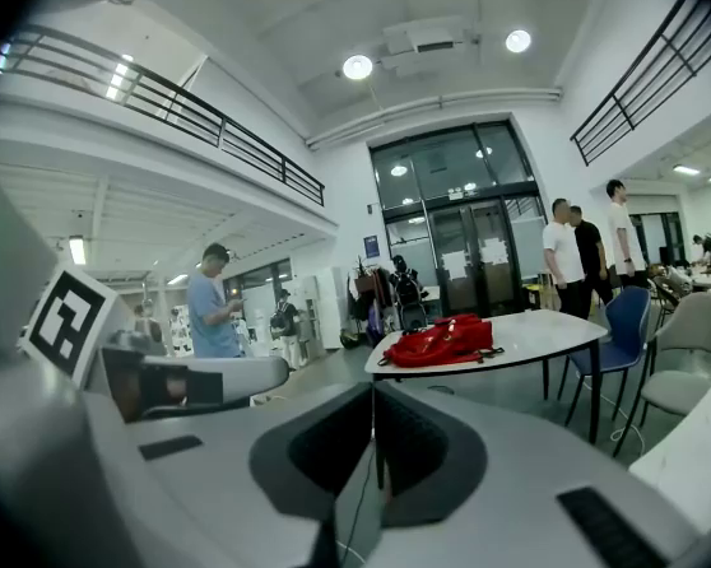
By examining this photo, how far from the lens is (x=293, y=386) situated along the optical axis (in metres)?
2.665

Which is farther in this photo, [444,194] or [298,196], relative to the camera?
[444,194]

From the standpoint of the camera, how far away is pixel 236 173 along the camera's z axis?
2.023 m

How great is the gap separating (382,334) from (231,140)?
157.16 inches

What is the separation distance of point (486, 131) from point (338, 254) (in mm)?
4578

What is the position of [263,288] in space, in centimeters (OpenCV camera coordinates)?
(-259.5, 11.7, 518.8)

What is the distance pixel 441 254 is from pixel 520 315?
2907 mm

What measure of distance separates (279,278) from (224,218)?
239.7 cm

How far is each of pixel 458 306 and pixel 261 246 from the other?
492.3 cm

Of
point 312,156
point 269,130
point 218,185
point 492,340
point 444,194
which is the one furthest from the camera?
point 312,156

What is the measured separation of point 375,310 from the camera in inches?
133.69

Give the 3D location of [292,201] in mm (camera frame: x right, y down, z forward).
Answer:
(-1037, -1333, 2961)

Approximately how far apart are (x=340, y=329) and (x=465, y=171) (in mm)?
4311

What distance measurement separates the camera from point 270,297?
5.070 metres

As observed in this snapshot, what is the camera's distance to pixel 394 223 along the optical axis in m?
4.101

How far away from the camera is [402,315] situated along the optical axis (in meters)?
2.476

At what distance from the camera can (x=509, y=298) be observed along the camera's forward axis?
3.207 meters

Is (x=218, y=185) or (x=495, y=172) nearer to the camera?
(x=218, y=185)

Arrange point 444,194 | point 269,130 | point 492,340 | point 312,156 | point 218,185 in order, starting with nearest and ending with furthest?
point 492,340 < point 218,185 < point 269,130 < point 444,194 < point 312,156

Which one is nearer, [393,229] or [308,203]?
[308,203]

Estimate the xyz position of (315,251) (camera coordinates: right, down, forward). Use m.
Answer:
(-0.936, -0.756, 4.435)

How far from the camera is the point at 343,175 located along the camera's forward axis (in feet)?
13.627

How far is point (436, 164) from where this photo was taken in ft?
12.199
